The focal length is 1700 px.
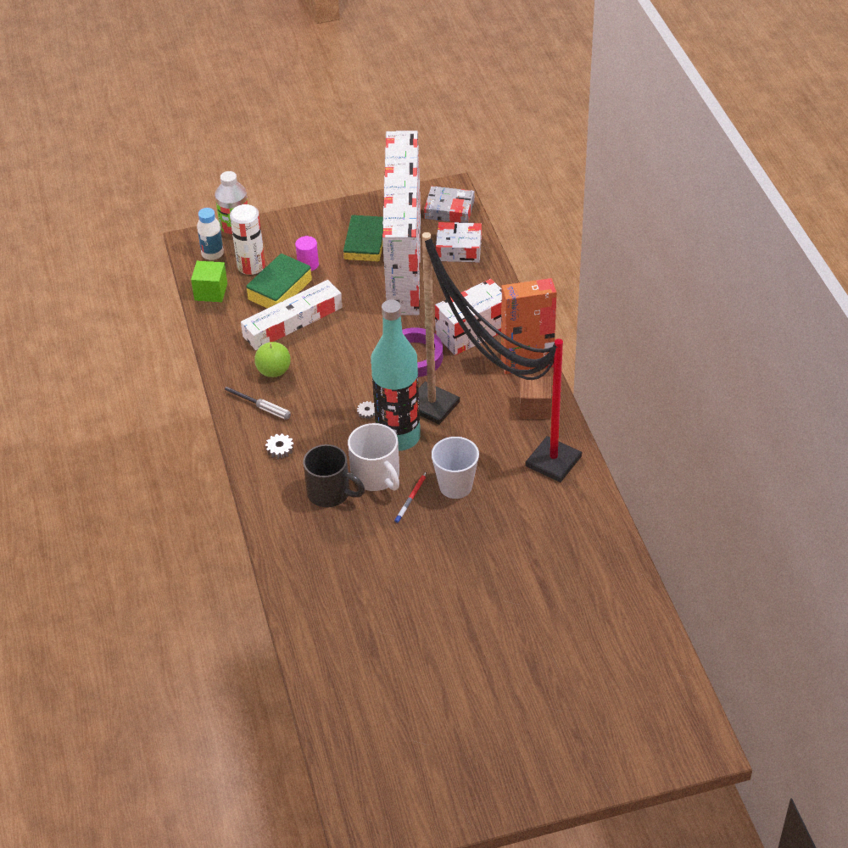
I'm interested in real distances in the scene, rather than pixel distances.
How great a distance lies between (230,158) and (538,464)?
7.507 feet

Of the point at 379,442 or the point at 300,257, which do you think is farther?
the point at 300,257

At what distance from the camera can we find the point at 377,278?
125.72 inches

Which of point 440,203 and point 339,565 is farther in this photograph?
point 440,203

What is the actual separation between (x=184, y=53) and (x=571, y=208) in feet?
4.516

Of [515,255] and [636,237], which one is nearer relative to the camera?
[636,237]

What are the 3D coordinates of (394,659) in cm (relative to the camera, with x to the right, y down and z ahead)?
(-4.5, 36.0, 260.2)

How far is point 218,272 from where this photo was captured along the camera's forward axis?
3.138 meters

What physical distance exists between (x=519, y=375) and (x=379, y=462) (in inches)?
10.61

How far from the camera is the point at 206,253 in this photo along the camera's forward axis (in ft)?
10.608

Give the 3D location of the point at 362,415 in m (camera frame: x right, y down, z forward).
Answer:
(-0.106, -0.014, 2.943)

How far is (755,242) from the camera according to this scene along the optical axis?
2691 mm

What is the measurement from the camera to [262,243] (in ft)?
10.438

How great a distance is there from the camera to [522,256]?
178.17 inches

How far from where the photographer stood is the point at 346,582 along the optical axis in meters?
2.706

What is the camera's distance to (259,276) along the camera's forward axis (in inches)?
124.11

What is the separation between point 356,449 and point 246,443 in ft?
0.659
